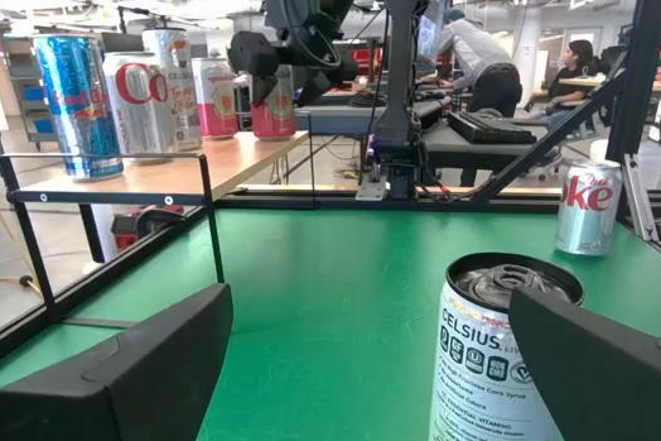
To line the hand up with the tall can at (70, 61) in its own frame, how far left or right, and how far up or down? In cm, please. It's 25.2 cm to the left and 7.5 cm up.
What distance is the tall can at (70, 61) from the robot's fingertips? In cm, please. I estimate 40.0 cm.
